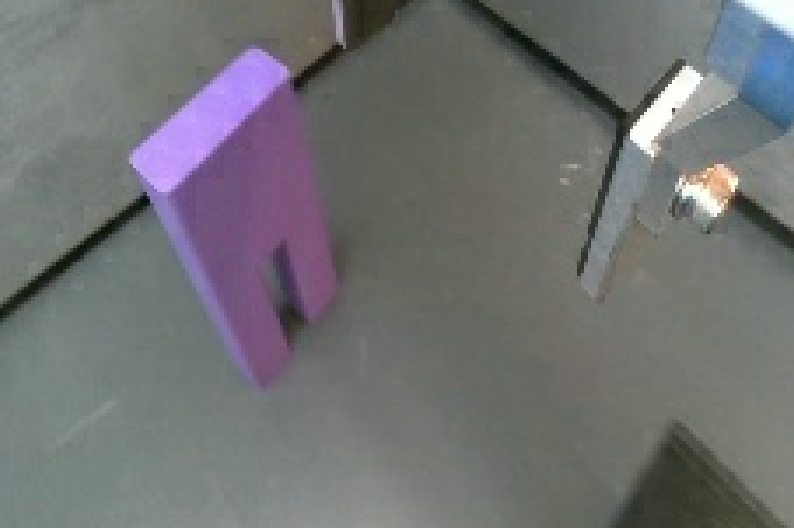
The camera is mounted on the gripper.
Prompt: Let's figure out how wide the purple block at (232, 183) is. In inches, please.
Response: 2.2 inches

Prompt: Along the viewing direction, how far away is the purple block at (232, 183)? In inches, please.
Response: 7.3 inches

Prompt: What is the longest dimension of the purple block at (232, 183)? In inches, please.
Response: 3.9 inches

